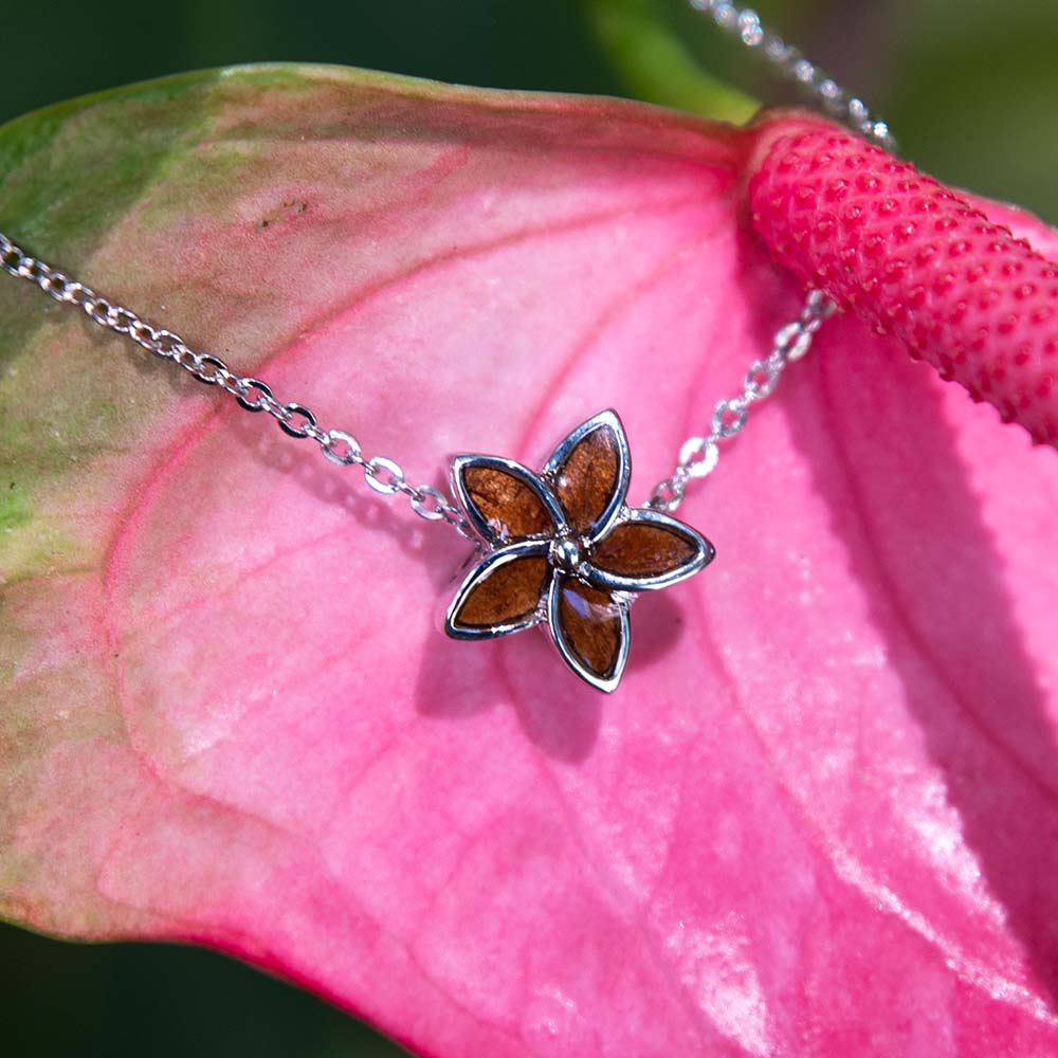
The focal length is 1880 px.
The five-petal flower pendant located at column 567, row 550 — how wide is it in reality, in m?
0.011 m
